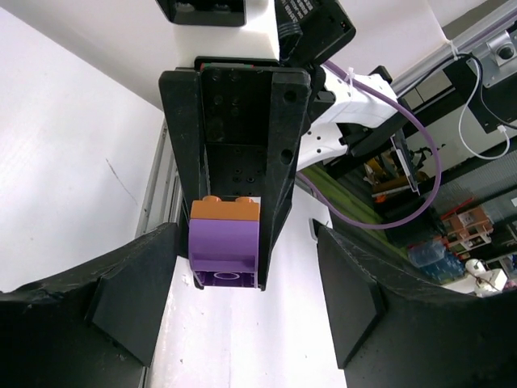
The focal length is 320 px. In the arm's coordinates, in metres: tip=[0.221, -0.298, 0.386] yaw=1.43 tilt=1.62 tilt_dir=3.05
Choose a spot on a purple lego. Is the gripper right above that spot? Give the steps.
Purple lego: pixel (224, 253)
Spot straight below the gripper: (245, 232)
Gap right in the picture ≈ -0.005 m
Gap up in the picture ≈ -0.010 m
Picture right, in the arm's axes = (cos(yaw), sin(yaw)) = (cos(1.43), sin(1.43)) = (0.140, 0.990)
Picture up, in the arm's axes = (-sin(yaw), cos(yaw)) = (-0.990, 0.140)
Move = gap right · picture right + gap up · picture up = -0.005 · (0.140, 0.990) + (-0.010) · (-0.990, 0.140) = (0.009, -0.006) m
New position = tip + move = (0.221, -0.298) + (0.009, -0.006) = (0.230, -0.304) m
Distance to move = √(0.009² + (-0.006)²) = 0.011 m
Lined up (within 0.02 m)? 0.011 < 0.02, so yes
